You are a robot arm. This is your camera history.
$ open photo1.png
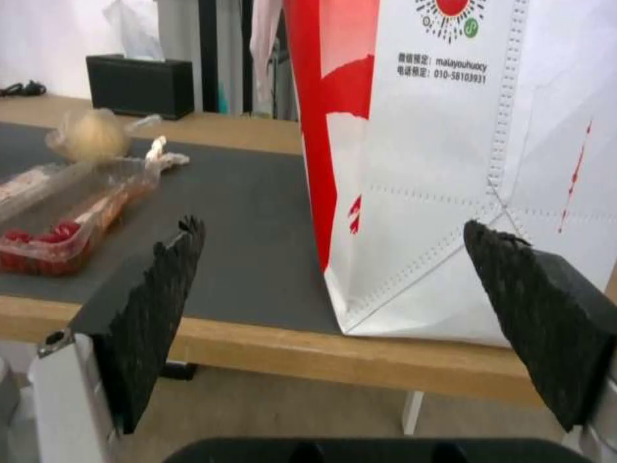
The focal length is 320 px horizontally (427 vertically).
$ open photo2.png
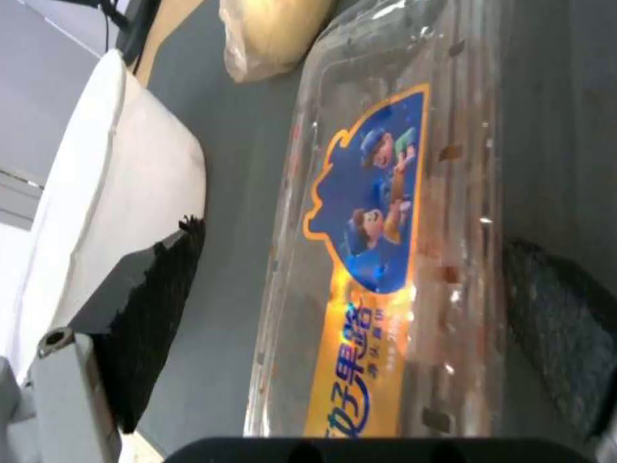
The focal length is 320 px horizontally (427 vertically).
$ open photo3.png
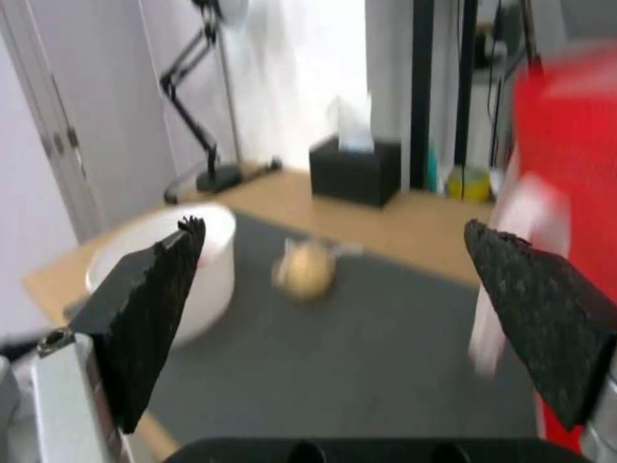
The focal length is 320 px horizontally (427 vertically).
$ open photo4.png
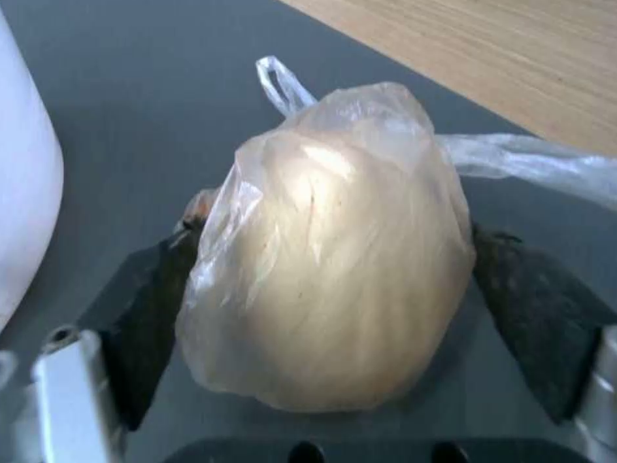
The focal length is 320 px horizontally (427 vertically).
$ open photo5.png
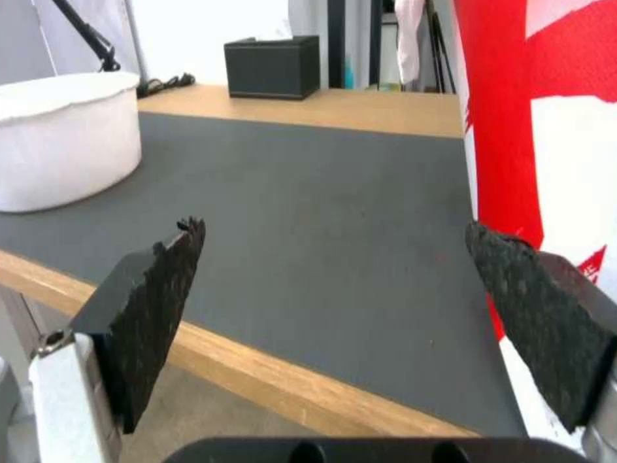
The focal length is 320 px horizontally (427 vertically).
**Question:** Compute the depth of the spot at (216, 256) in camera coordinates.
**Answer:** 0.321 m

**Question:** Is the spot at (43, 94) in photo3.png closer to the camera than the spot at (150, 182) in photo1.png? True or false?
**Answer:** false

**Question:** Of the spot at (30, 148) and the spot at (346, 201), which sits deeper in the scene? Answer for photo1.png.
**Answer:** the spot at (30, 148)

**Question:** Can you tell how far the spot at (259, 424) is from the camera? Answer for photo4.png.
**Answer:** 0.113 m

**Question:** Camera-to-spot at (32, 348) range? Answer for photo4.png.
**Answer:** 0.129 m

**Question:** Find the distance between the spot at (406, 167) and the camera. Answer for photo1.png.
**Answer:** 0.232 m

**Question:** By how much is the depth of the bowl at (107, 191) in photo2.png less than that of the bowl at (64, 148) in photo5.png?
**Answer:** 0.165 m

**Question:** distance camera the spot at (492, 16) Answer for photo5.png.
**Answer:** 0.161 m

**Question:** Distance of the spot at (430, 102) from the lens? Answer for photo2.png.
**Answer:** 0.124 m

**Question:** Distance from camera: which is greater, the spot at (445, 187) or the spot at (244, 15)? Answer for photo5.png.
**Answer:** the spot at (244, 15)

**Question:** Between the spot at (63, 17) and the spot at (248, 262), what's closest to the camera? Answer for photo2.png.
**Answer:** the spot at (248, 262)

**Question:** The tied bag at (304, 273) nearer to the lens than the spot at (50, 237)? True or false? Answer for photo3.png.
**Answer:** true

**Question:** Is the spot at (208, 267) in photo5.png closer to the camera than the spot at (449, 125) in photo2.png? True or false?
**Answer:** false

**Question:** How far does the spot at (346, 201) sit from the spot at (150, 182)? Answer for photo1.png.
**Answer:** 0.306 m

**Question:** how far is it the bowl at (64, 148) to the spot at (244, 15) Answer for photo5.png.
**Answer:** 0.615 m

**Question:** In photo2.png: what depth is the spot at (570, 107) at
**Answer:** 0.127 m

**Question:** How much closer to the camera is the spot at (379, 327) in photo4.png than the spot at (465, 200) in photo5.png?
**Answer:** 0.282 m

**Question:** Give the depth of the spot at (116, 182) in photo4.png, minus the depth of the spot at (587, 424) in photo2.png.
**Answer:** 0.096 m

